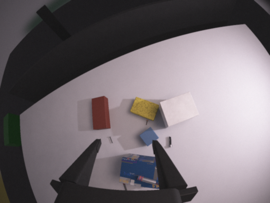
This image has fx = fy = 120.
### Quick one: depth of the sponge seen at (145, 108)? (Unit: millimetres) Just the number.
404

### What's the range from the camera to the block seen at (149, 136)? (Unit: millimetres) Just the number.
363

### depth of the battery seen at (146, 180)
(Unit: millimetres) Just the number.
274

### Am I right that the bolt seen at (170, 142) is closer to the camera than the box seen at (137, 168), or not?
No.

### I want to know how far the sponge seen at (145, 108) is from the bolt seen at (170, 142). (Unit: millimetres) Just the number.
144

### If you measured straight from the box seen at (137, 168) to the block seen at (149, 136) with a ruler, what would you get? (Unit: millimetres) Just the number.
105

### Say the depth of point (157, 93). (Unit: millimetres) Just the number.
441

### Camera distance of point (158, 119)? (Unit: millimetres) Just the number.
414

